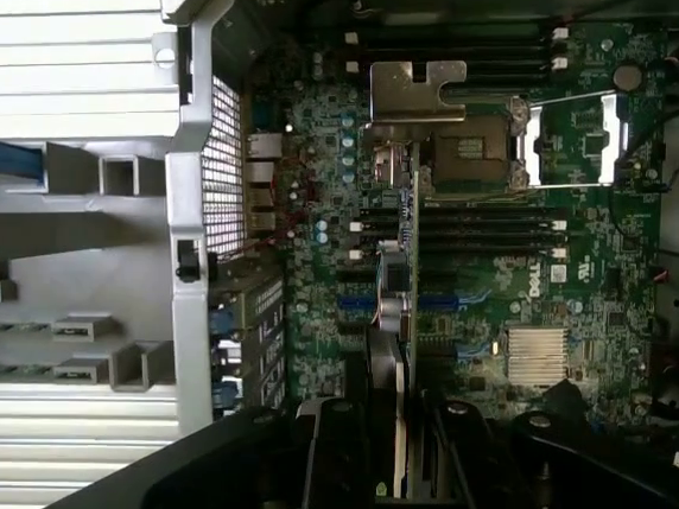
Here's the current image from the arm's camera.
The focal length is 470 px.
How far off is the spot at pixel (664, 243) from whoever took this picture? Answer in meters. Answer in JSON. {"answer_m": 0.352}
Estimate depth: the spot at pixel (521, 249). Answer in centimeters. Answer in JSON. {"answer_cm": 34.4}
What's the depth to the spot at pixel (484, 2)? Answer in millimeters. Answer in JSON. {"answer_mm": 307}
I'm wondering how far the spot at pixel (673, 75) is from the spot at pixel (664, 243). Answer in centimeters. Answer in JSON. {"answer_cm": 12.5}
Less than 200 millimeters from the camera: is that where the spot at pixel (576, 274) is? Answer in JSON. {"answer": false}
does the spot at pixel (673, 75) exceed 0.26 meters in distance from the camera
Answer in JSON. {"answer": true}
